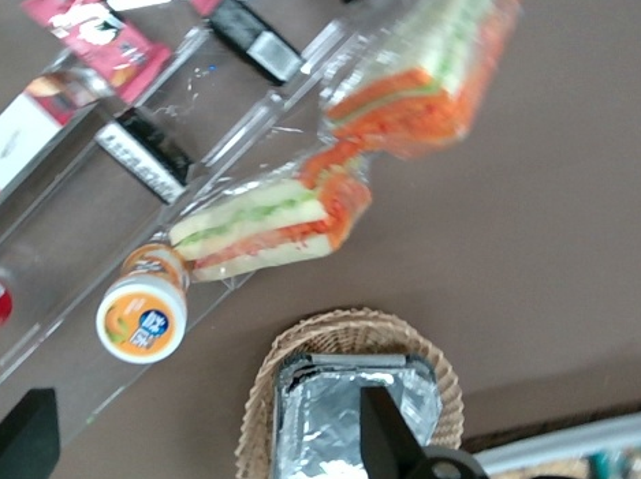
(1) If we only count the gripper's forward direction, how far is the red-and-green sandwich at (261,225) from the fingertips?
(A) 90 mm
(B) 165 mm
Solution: B
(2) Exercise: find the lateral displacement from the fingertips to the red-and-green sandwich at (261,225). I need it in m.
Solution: Right by 0.018 m.
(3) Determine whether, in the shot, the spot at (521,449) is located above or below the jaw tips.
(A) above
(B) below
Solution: B
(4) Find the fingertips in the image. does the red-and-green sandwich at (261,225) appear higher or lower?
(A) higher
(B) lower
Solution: A
